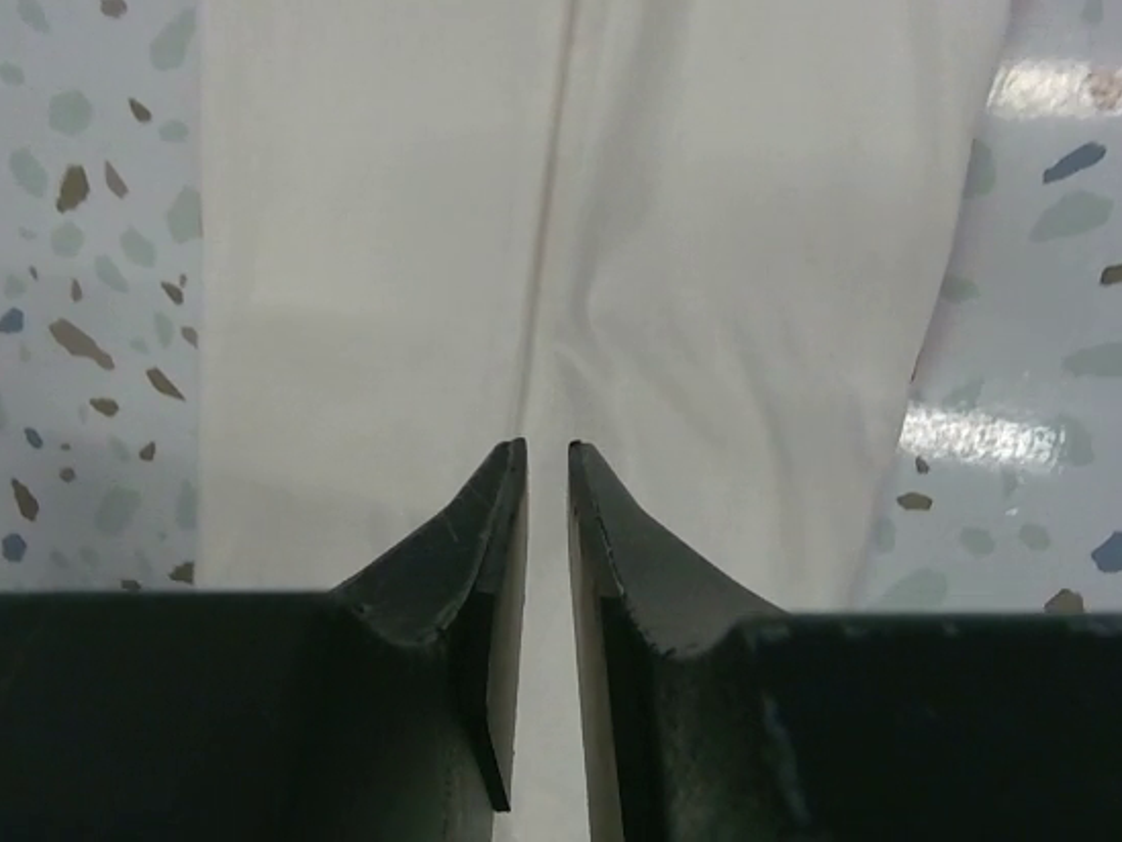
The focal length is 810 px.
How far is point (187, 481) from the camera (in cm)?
31.8
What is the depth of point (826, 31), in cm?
22.5
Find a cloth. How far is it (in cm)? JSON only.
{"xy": [587, 148], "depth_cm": 24.9}
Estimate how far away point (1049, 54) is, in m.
0.214
